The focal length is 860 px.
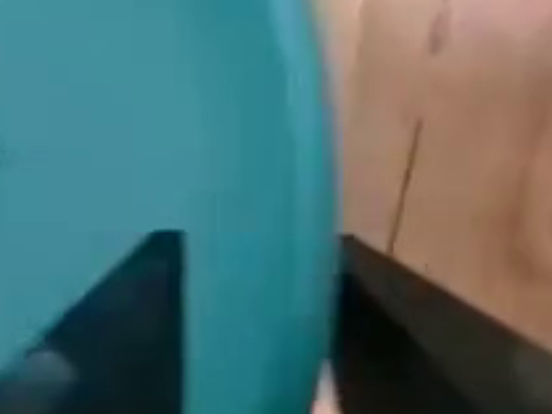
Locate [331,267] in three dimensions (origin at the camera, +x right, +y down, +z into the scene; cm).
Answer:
(0.5, 0.5, 8.0)

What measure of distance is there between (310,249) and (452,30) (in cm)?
7.5

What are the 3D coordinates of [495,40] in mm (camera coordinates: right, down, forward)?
(35, -27, 140)

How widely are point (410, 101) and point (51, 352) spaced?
0.088m

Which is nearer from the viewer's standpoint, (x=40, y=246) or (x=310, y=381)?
(x=310, y=381)

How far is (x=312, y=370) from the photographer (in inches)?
3.16

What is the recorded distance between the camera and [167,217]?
0.136 meters

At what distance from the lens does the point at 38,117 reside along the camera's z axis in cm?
14.1

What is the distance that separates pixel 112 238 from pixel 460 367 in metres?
0.079

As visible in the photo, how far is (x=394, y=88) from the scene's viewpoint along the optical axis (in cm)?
14.4

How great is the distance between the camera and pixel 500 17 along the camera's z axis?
5.47 inches

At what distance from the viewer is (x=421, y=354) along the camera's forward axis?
0.254 feet

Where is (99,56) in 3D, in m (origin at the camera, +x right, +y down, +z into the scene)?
(-0.029, -0.024, 0.136)

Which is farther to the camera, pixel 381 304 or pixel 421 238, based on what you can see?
pixel 421 238

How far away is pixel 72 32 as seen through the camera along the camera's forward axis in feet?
0.449

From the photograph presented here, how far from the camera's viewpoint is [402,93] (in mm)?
143

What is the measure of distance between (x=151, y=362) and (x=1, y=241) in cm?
8.1

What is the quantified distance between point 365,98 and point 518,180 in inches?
1.08

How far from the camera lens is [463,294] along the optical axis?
14.5 cm

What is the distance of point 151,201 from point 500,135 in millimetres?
57

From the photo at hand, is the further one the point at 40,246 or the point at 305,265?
the point at 40,246
